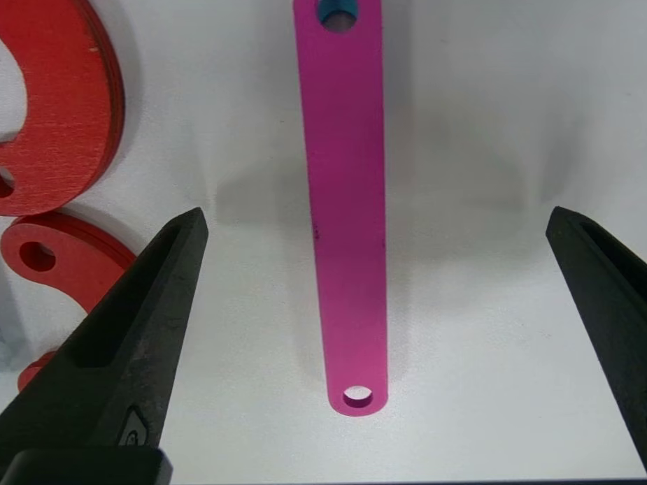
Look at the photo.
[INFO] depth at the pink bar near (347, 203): 119 mm.
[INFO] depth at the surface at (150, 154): 126 mm.
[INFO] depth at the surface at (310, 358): 154 mm.
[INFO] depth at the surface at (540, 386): 156 mm.
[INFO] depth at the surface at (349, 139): 111 mm.
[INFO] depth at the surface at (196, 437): 171 mm.
